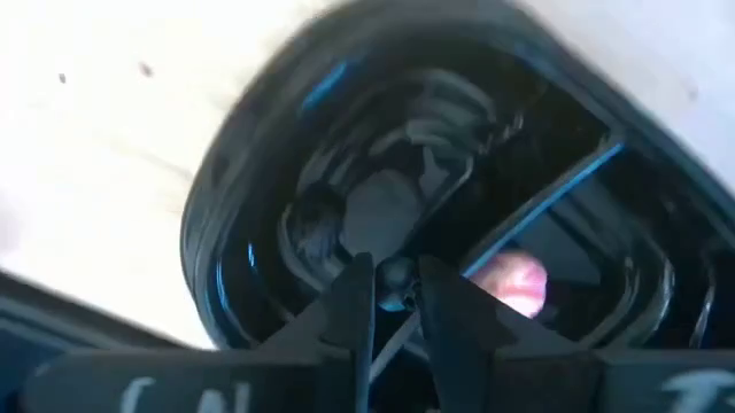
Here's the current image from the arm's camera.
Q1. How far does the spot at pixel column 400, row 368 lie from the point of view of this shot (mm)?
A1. 180 mm.

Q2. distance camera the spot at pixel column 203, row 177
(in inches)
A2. 4.6 in.

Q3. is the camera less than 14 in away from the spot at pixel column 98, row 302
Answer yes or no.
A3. Yes.

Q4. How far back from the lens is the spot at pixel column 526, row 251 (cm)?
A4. 16.3 cm.

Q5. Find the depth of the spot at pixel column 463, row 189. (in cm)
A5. 15.2 cm.

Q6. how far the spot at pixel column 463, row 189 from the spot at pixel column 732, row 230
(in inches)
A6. 3.7 in.

